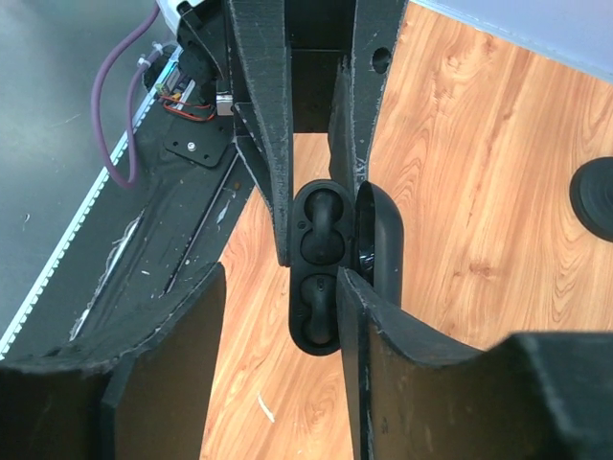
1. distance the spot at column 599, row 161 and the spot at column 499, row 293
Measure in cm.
21.8 cm
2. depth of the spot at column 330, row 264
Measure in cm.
15.0 cm
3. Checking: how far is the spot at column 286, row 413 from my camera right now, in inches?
16.8 in
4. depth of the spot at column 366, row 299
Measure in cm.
10.7 cm
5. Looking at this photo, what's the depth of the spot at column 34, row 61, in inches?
19.4 in
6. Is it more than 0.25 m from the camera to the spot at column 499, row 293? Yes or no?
yes
